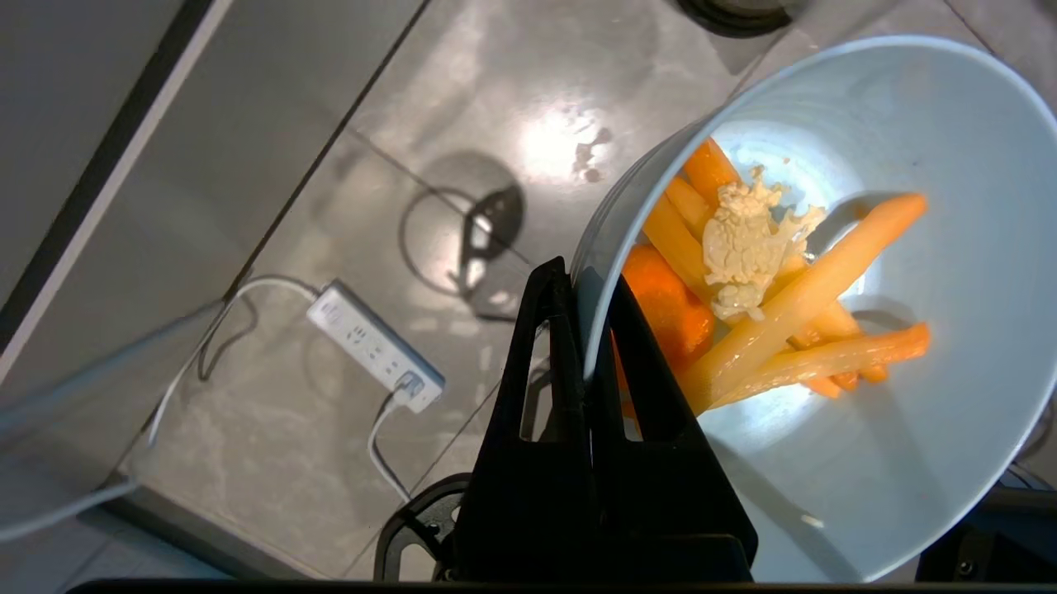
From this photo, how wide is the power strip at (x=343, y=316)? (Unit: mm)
61 mm

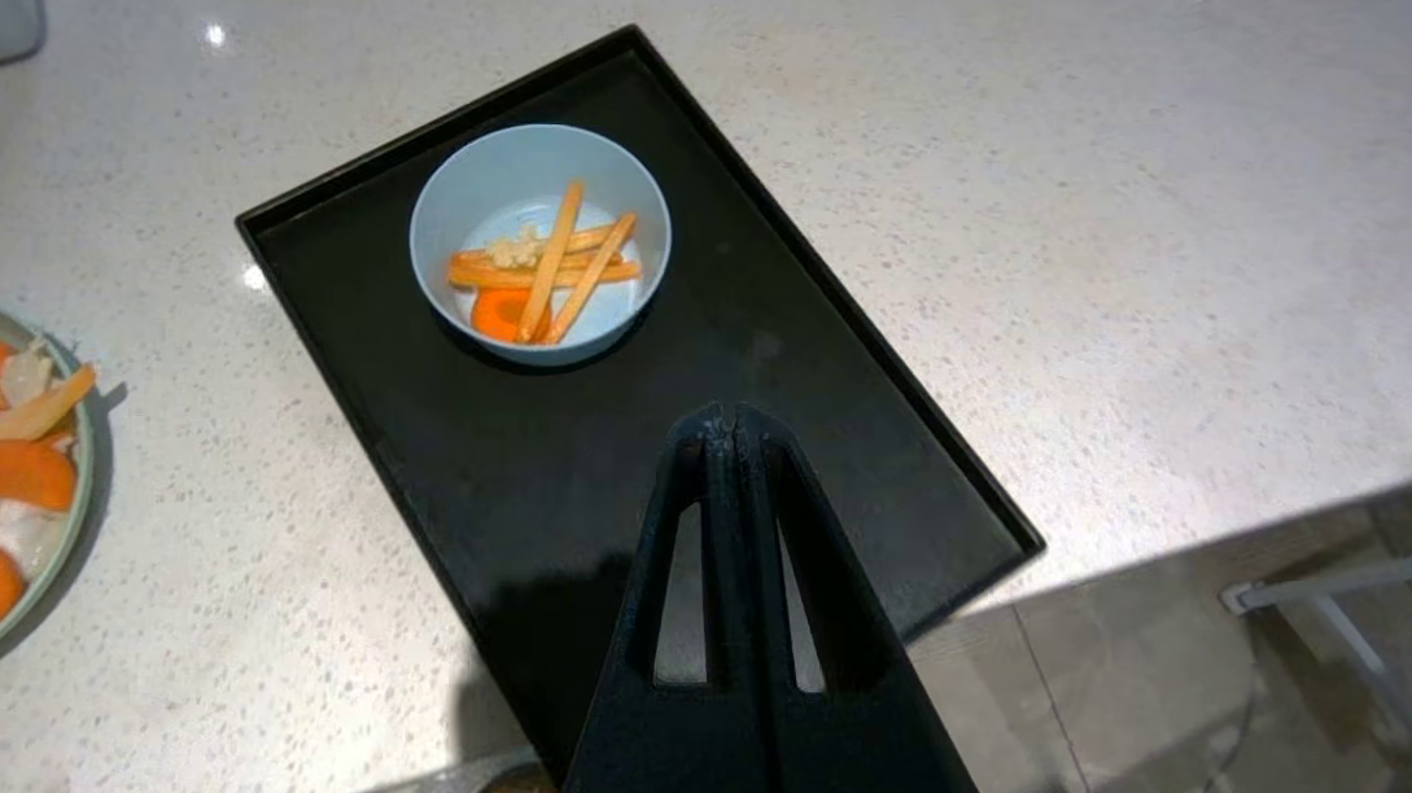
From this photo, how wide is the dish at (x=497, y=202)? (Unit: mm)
119 mm

